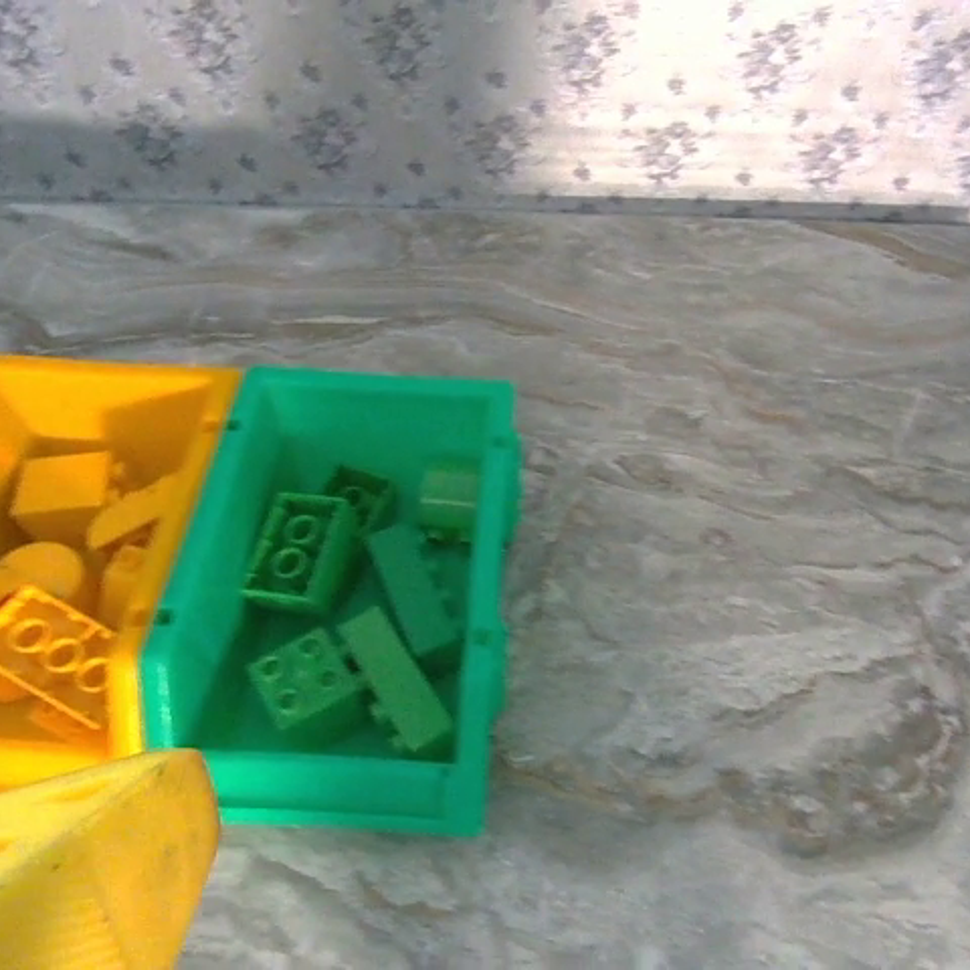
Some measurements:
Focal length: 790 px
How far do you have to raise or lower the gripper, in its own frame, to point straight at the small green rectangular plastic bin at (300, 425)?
For the arm to point straight at the small green rectangular plastic bin at (300, 425), its up/down shift in gripper coordinates is 6 cm down.
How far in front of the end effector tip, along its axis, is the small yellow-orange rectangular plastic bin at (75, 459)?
The small yellow-orange rectangular plastic bin at (75, 459) lies ahead of the gripper tips, along the gripper axis, by 27 cm.
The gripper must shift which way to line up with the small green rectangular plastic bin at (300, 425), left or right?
From the hand's current position, the small green rectangular plastic bin at (300, 425) is to the left.
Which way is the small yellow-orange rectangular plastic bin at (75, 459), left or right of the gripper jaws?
Aligning the TCP with the small yellow-orange rectangular plastic bin at (75, 459) requires a shift to the left.
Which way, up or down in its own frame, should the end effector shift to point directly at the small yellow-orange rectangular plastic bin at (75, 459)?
To aim directly at the small yellow-orange rectangular plastic bin at (75, 459), the end effector must shift, in its own frame, down.
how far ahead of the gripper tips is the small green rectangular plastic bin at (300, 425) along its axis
Measured along the approach axis, the fingertips are short of the small green rectangular plastic bin at (300, 425) by 27 cm.
